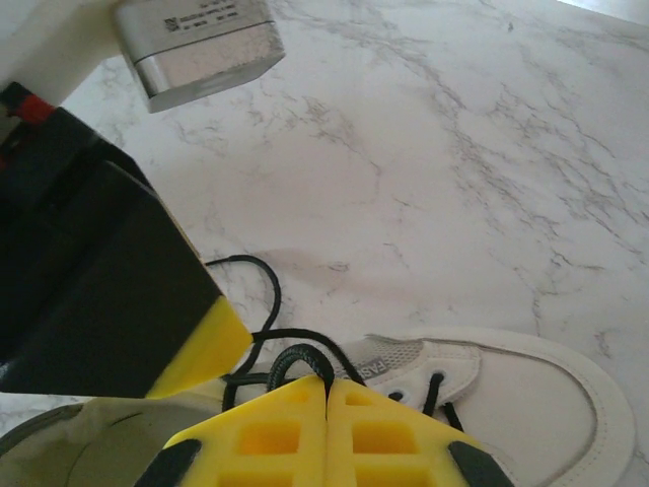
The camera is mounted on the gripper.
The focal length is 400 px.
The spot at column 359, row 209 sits 11.3 in from the camera.
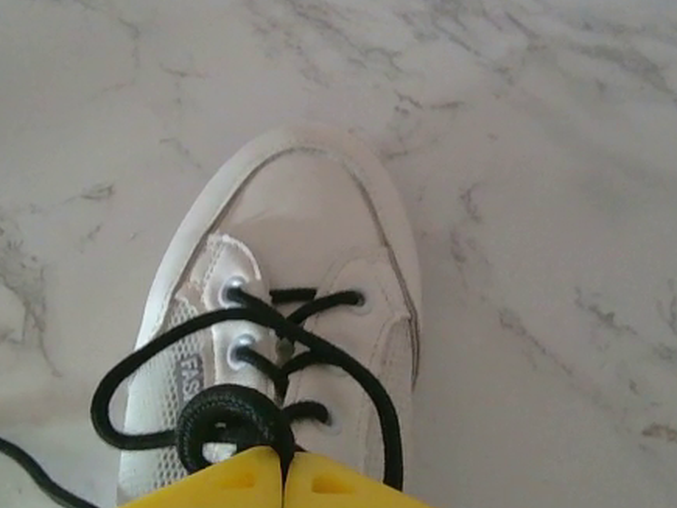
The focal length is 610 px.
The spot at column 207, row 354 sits 6.1 in from the camera.
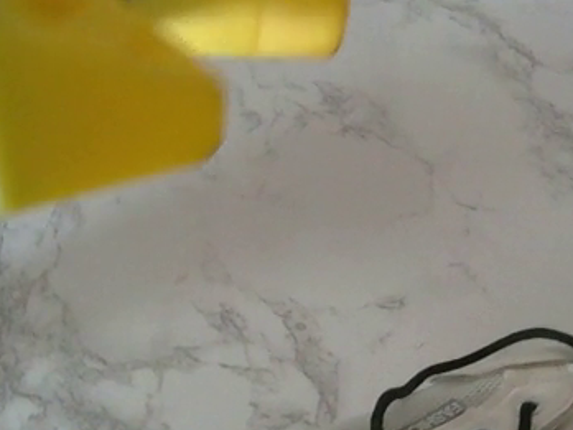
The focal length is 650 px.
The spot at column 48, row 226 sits 16.4 in from the camera.
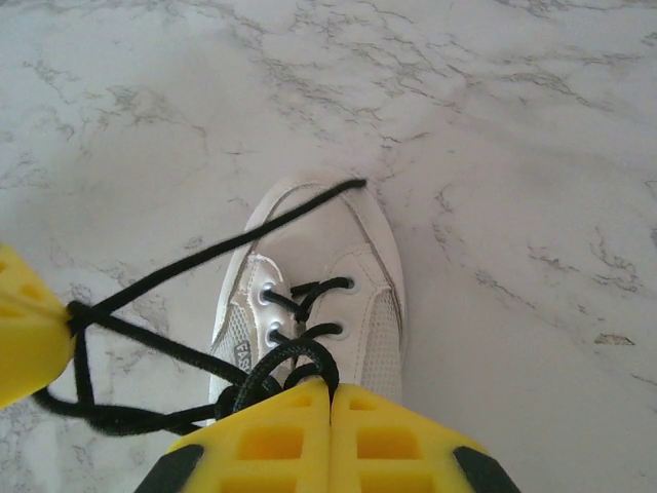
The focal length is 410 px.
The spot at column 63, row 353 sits 4.0 in from the camera.
